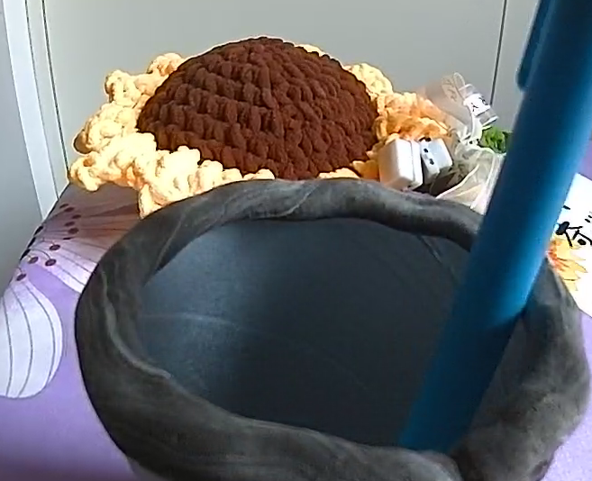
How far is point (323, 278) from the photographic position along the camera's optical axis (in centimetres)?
10.2

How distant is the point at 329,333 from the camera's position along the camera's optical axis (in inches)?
4.13

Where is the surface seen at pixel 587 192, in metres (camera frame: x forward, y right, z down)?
(0.273, 0.156, -0.033)

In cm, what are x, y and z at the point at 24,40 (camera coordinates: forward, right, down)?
(53.8, -29.7, -23.9)

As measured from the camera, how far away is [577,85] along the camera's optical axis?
0.192 feet

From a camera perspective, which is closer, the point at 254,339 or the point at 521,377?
the point at 521,377

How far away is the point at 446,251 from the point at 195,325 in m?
0.046

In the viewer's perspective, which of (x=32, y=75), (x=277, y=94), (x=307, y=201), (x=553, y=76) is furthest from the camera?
(x=32, y=75)

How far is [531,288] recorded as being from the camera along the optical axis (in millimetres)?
71

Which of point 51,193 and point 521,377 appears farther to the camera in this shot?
point 51,193

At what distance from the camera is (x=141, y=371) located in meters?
0.057

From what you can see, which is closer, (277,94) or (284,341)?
(284,341)

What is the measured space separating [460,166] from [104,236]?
186 millimetres

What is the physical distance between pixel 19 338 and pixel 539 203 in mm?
215

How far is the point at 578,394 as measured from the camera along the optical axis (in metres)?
0.057

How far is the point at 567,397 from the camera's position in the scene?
0.056 m

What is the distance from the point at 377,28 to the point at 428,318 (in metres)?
0.567

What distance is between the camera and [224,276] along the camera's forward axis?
97 millimetres

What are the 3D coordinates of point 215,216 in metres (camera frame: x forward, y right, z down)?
(0.093, -0.013, -0.004)

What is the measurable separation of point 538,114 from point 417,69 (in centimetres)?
60.7

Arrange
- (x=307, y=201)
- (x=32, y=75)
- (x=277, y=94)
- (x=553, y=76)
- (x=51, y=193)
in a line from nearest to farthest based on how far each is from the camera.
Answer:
(x=553, y=76) → (x=307, y=201) → (x=277, y=94) → (x=32, y=75) → (x=51, y=193)

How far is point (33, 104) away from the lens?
0.576m
